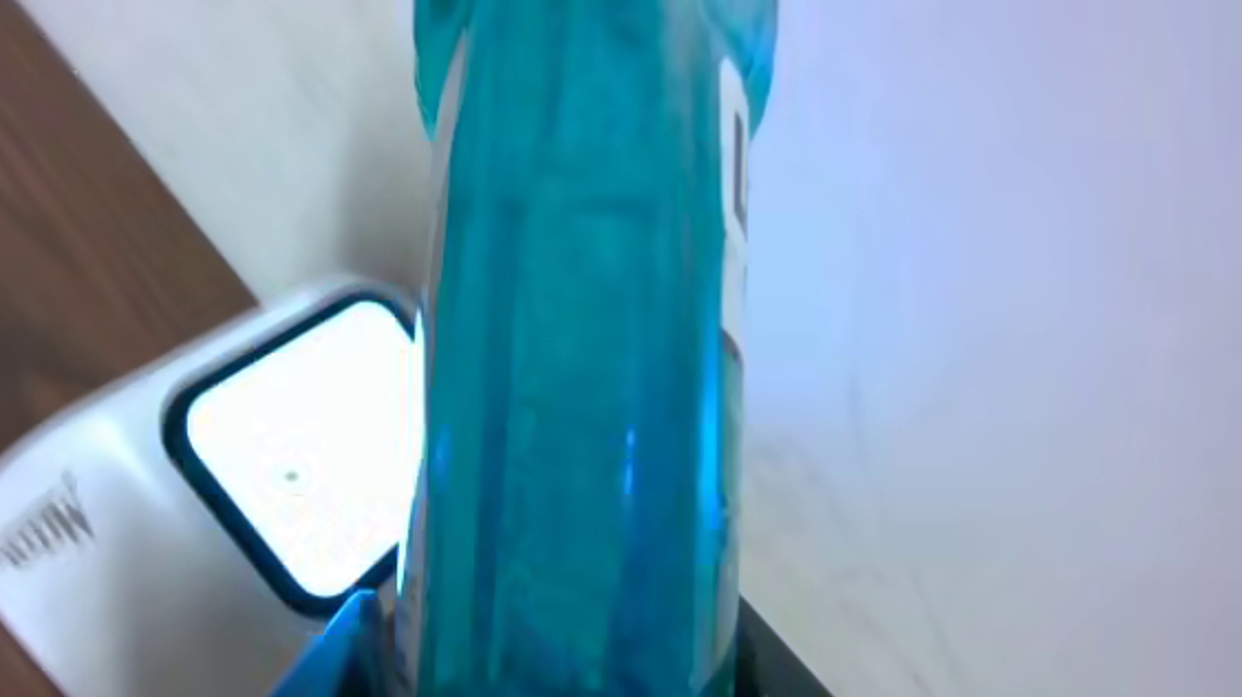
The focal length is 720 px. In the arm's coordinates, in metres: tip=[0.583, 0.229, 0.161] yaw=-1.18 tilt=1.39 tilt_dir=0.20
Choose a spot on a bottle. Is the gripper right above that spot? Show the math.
Bottle: at (592, 98)
Where the gripper would land: below the image
Gap right in the image ≈ -0.044 m
Gap up in the image ≈ 0.019 m
Image right, in the arm's axes = (cos(yaw), sin(yaw)) = (cos(-1.18), sin(-1.18)) = (0.381, -0.925)
Image up, in the arm's axes = (-sin(yaw), cos(yaw)) = (0.925, 0.381)
Move = gap right × image right + gap up × image up = -0.044 × (0.381, -0.925) + 0.019 × (0.925, 0.381) = (0.001, 0.048) m
Goal = tip + move = (0.583, 0.229) + (0.001, 0.048) = (0.584, 0.277) m
Length of the move = √(0.001² + 0.048²) = 0.048 m
Lined up (within 0.02 m)? 0.048 ≥ 0.02, so no
